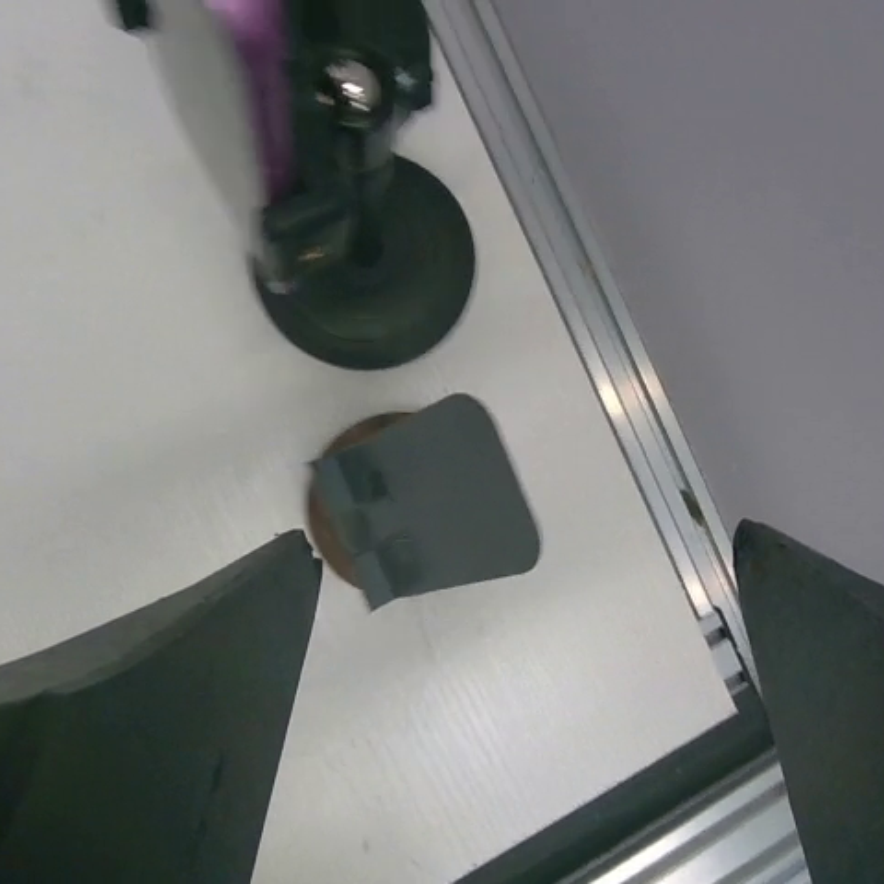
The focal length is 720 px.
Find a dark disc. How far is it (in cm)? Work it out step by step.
Position in the image: (374, 314)
Endpoints: (303, 348), (461, 212)
Apparent size = √((461 - 303)² + (348 - 212)²) = 208 px
Physical size ≈ 10.5 cm
Distance from the camera = focal length · physical size / apparent size = 720 · 10.5 / 208 = 36.3 cm
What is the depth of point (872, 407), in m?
0.287
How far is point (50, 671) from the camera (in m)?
0.077
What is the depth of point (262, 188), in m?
0.164
